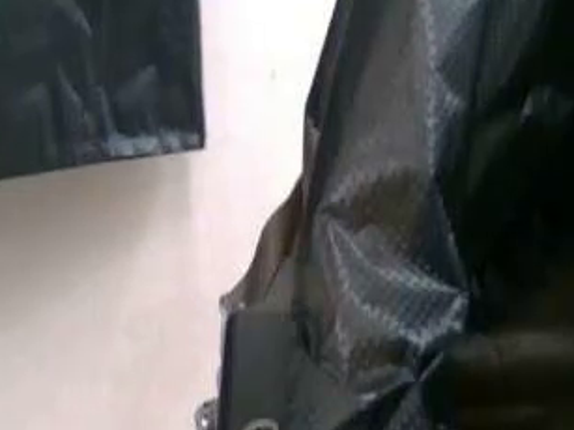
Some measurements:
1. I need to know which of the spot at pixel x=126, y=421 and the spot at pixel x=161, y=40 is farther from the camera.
the spot at pixel x=126, y=421
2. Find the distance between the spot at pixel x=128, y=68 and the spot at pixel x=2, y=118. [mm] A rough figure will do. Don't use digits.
ninety-one millimetres
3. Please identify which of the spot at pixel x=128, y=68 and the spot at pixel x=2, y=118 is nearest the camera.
the spot at pixel x=2, y=118
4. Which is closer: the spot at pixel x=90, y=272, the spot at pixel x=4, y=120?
the spot at pixel x=4, y=120
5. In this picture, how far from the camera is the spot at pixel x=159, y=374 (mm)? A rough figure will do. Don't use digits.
four hundred ninety-one millimetres
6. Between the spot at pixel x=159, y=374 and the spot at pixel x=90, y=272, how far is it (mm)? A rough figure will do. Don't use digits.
ninety-five millimetres
